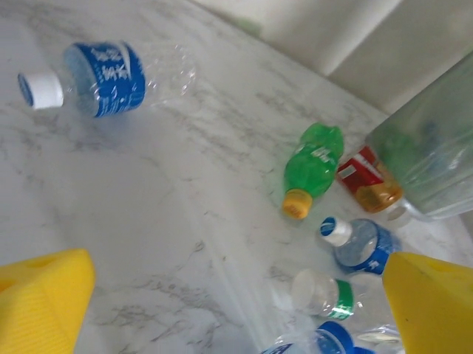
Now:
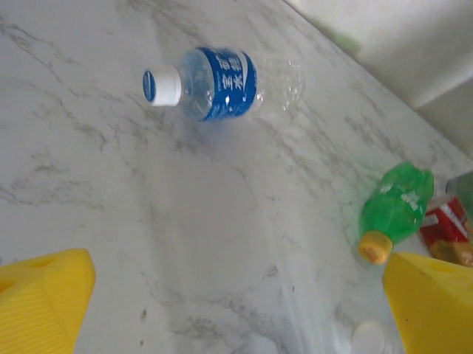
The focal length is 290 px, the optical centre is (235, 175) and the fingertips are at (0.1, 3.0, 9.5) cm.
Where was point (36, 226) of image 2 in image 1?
out of view
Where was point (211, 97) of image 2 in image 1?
[95, 91]
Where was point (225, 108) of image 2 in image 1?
[115, 99]
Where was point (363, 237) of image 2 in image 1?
[285, 197]
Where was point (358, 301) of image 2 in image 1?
[292, 256]
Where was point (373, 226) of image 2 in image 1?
[293, 185]
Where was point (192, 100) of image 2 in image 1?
[81, 98]
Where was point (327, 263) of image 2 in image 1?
[256, 229]
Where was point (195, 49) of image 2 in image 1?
[71, 47]
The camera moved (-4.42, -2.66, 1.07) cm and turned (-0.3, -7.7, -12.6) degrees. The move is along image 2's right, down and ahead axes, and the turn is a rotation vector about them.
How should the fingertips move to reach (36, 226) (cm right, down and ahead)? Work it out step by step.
Match in image 1: out of view, so can't triangulate
Depth ≈ 18.0 cm
Right of the camera ≈ -12.5 cm
Down from the camera ≈ 3.2 cm
Offset = (right, down, depth) − fingertips = (-12.5, 3.2, 18.0) − (0.1, 3.0, 9.5) = (-12.6, 0.2, 8.5) cm
Would closing now pinch that exact spot? no
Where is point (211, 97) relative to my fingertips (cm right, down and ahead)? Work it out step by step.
Match in image 1: (95, 91)
Lens distortion: small
Corrected for the turn = (95, 91) rotated by (0.3, 7.7, 12.6) degrees = (160, 70)
Shift in x = 160 − 211 = -51 px
Pixels from centre = 160 − 235 = -75 px
Depth = (focal length × move right − pixels from centre × move ahead) / shift = (290 × (-4.42) − (-75) × 1.07) / (-51) = (-1281.8 − (-80.25)) / (-51) = -1201.55 / (-51) = 23.6 cm
Right of the camera = (x − centre x) × depth / focal length = (211 − 235) × 23.6 / 290 = -2.0 cm
Down from the camera = (y − centre y) × depth / focal length = (97 − 175) × 23.6 / 290 = -6.3 cm
Offset = (right, down, depth) − fingertips = (-2.0, -6.3, 23.6) − (0.1, 3.0, 9.5) = (-2.1, -9.3, 14.1) cm
Would closing now pinch that exact spot? no
